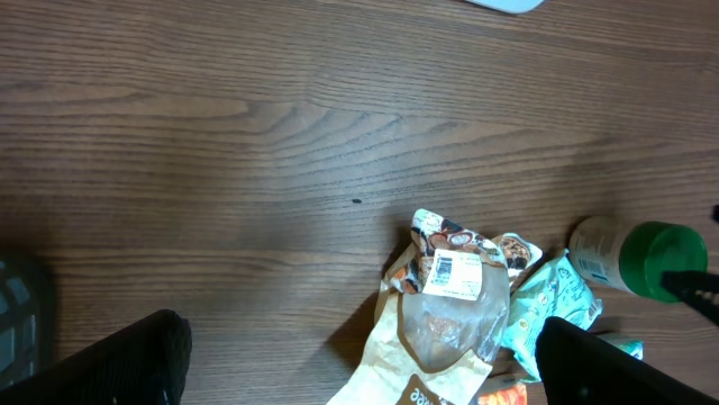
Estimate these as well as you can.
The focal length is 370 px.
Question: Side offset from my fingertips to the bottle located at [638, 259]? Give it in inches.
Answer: 9.3 right

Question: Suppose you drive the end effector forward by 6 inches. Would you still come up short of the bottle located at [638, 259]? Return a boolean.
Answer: true

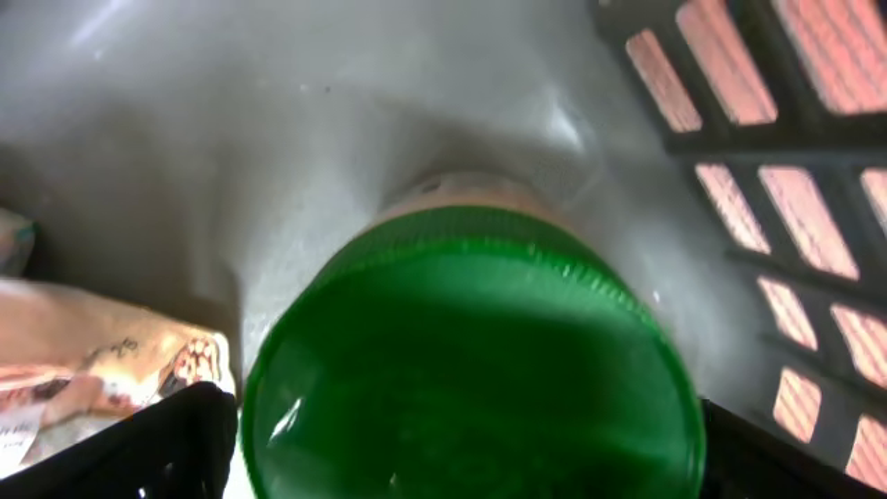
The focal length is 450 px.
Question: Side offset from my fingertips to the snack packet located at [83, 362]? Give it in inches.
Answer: 3.6 left

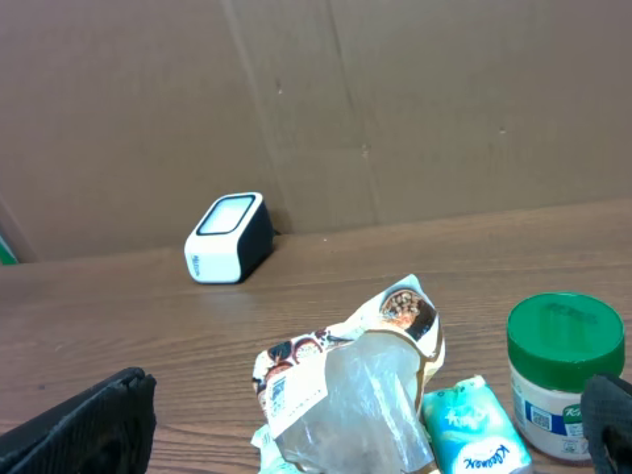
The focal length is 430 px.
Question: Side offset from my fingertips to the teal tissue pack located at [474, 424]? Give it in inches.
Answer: 2.3 right

